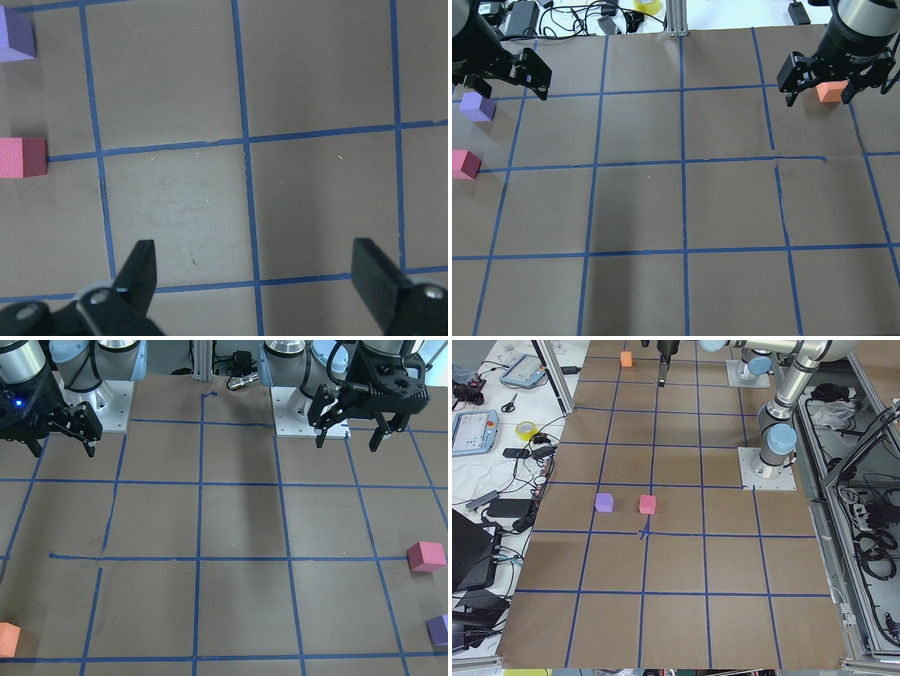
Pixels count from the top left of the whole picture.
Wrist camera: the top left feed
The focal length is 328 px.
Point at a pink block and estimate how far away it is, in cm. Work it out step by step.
Pixel: (21, 158)
Opposite edges: (23, 138), (23, 177)
Size in pixels = 177 − 138 = 39 px
True size ≈ 5.8 cm
Distance from the camera = focal length × true size / size in pixels = 328 × 5.8 / 39 = 48.8 cm
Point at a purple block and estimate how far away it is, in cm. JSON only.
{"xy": [15, 34], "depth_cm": 47.4}
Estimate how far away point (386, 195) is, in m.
0.52
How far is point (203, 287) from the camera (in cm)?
54.6
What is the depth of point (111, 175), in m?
0.53
